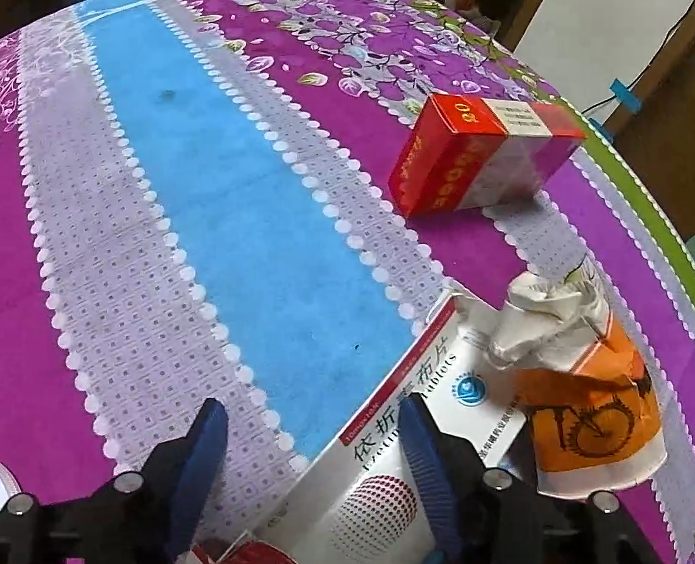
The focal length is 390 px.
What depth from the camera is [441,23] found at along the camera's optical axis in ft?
0.97

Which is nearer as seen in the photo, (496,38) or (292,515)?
(292,515)

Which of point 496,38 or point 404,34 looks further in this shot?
point 496,38

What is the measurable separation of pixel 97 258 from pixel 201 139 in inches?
2.94

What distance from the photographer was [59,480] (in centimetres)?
9.0

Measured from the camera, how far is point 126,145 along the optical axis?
0.514 ft

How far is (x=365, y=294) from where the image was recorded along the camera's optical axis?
14.6cm

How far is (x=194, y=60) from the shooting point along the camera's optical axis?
197 millimetres

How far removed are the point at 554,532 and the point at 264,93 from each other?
0.22 metres

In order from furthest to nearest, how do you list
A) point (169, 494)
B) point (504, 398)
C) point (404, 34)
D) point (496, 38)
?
point (496, 38) > point (404, 34) > point (504, 398) > point (169, 494)

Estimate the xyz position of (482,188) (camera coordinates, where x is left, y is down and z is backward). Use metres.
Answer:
(-0.061, -0.043, -0.165)

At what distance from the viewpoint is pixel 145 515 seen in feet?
0.20

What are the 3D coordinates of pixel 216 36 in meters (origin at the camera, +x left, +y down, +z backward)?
(0.083, -0.169, -0.214)

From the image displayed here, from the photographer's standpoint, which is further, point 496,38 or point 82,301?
point 496,38

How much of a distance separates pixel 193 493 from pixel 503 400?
0.347 feet

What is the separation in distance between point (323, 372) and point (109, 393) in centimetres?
7.4

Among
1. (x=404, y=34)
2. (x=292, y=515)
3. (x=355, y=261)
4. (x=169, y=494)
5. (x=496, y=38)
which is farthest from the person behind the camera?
(x=496, y=38)

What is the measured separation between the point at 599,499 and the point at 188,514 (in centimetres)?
9.5

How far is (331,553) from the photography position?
0.326 ft

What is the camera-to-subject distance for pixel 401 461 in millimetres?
115

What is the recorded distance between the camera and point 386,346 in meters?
0.14

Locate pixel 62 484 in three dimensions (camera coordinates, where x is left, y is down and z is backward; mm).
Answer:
(94, 66, -89)

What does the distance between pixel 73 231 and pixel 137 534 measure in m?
0.13
